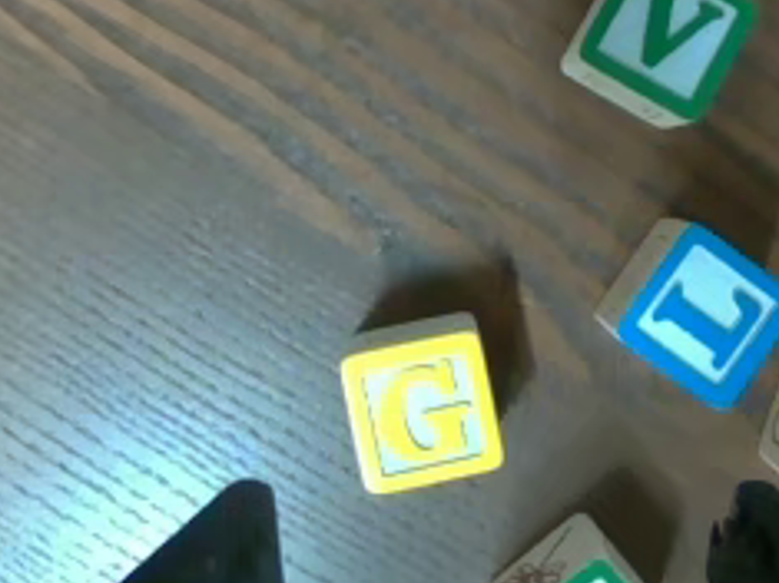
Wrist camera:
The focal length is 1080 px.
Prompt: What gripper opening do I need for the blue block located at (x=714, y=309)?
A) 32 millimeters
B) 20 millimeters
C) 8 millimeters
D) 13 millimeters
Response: A

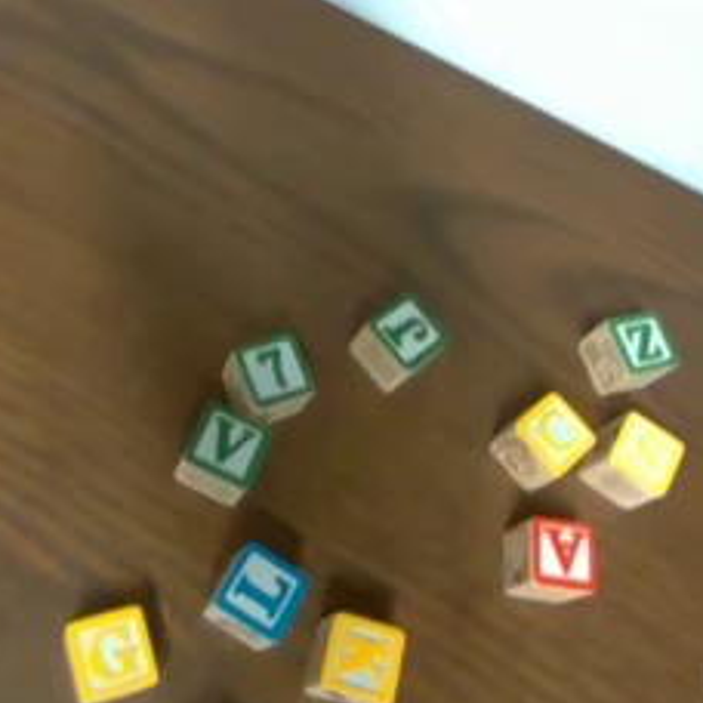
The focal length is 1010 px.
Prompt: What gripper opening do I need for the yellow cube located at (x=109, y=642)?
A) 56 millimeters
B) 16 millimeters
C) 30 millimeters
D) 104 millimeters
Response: C

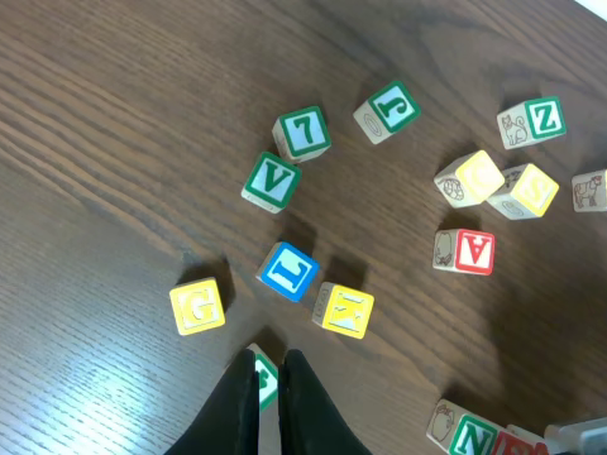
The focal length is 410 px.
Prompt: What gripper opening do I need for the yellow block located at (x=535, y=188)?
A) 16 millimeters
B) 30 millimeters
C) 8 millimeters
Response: B

